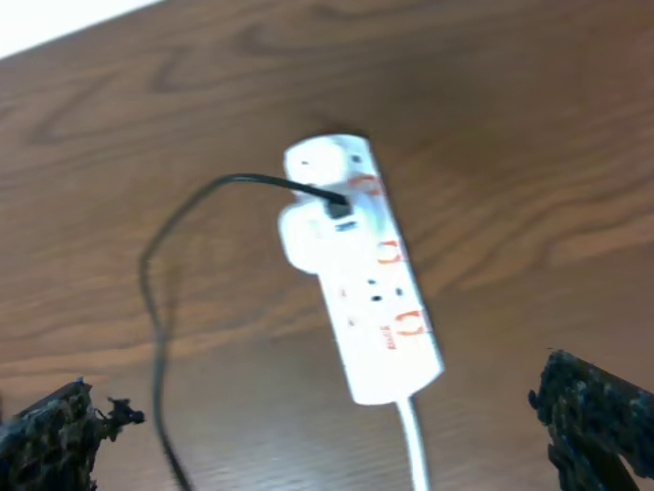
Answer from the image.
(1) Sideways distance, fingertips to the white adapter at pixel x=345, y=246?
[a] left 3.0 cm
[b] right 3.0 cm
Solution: [b]
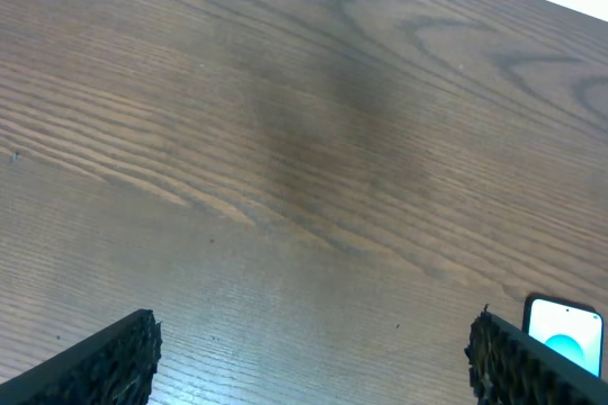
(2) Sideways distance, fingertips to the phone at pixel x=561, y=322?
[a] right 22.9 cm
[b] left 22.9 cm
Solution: [a]
